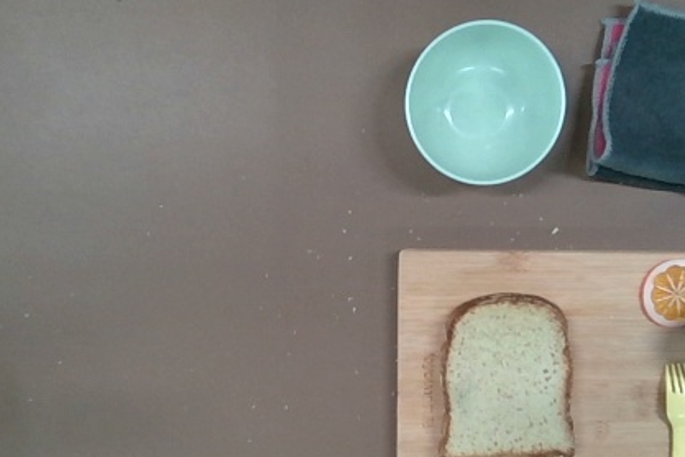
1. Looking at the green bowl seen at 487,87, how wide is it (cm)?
It's about 11.8cm across.
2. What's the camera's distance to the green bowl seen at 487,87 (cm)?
Close to 50.3cm.
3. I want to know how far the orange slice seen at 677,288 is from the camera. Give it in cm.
The camera is 52.9cm from the orange slice seen at 677,288.
